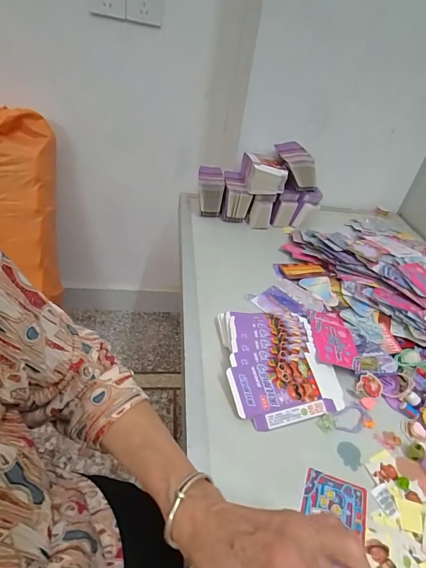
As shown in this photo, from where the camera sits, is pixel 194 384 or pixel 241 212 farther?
pixel 241 212

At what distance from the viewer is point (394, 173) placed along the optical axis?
102.2 centimetres

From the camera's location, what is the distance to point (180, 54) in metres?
0.888

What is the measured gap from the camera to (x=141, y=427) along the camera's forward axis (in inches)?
12.13

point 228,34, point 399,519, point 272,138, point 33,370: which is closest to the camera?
point 33,370

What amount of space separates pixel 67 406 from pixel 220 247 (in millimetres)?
486

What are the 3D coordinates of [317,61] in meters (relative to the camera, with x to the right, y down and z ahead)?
(0.191, -0.408, 0.630)

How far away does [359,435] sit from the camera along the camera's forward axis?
43.2cm

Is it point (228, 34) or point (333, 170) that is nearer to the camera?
point (228, 34)

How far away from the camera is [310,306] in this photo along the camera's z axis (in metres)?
0.604

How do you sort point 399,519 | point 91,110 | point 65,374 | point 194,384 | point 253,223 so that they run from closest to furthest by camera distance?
point 65,374
point 399,519
point 194,384
point 253,223
point 91,110

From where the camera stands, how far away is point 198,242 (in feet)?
2.439

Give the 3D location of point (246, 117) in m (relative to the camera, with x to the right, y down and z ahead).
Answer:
(0.095, -0.471, 0.970)

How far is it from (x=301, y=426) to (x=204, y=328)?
0.201 m

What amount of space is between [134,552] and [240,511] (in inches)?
11.62

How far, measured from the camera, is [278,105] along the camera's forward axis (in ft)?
2.842

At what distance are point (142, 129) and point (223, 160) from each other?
30.4cm

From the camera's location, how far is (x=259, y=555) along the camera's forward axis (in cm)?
21.5

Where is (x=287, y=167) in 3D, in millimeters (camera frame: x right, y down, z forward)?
(169, -265, 778)

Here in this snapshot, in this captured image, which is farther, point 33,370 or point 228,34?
point 228,34

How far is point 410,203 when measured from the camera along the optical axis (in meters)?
1.038

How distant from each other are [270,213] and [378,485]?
1.934ft

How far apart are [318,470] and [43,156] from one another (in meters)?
0.939
